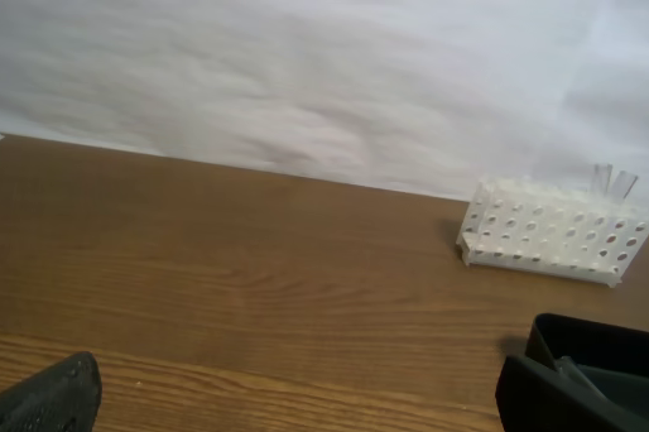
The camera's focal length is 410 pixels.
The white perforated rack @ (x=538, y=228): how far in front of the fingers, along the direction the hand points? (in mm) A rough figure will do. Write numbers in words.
three hundred forty-nine millimetres
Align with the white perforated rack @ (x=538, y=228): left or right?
right
